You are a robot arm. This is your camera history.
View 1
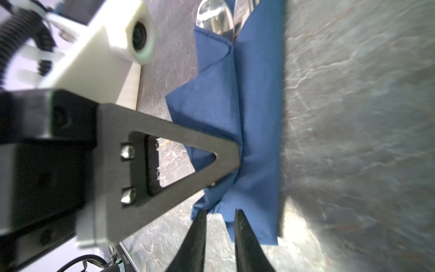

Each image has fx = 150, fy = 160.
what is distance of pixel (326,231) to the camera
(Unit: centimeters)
9.1cm

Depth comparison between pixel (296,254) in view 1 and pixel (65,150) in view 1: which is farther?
Pixel (296,254) in view 1

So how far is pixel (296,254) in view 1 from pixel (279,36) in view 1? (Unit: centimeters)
13.7cm

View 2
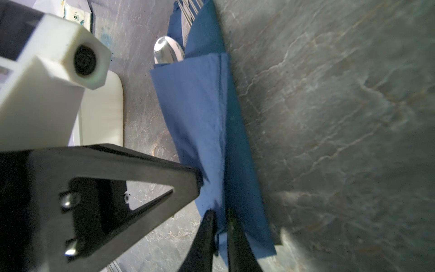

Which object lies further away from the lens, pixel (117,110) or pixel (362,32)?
Pixel (117,110)

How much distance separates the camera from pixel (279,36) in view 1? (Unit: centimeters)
10.1cm

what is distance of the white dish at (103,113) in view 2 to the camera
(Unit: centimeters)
25.9cm

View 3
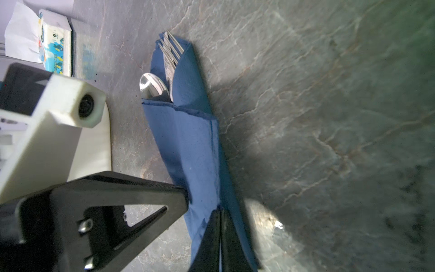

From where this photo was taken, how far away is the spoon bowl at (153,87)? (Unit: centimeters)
15.4cm

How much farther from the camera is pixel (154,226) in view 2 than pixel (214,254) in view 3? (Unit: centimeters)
2.8cm

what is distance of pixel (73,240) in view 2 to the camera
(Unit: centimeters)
7.8cm

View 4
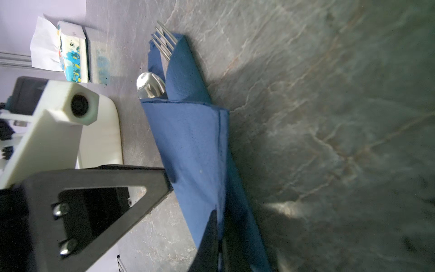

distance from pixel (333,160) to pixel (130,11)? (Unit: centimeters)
25.4cm

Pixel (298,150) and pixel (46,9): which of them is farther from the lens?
Pixel (46,9)

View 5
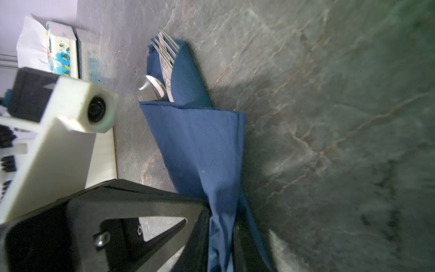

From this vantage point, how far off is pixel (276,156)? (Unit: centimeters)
8.4cm

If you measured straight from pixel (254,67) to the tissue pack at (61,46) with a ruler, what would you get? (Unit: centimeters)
60.4cm

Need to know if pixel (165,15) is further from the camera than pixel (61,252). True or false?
True

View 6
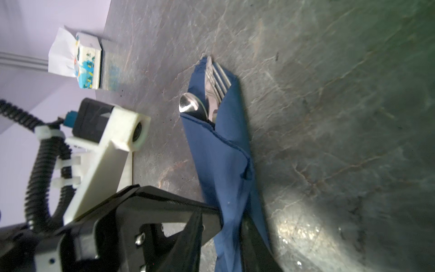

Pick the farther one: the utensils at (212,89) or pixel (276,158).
The utensils at (212,89)

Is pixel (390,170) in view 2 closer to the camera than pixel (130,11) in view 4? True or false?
True

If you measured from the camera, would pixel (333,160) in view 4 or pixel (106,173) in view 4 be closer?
Pixel (333,160) in view 4

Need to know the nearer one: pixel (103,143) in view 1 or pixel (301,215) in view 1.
Pixel (103,143) in view 1

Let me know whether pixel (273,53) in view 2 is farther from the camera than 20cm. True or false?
False

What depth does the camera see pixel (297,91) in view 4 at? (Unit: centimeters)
6.7cm

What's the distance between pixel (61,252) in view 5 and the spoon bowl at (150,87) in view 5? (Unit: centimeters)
11.3cm

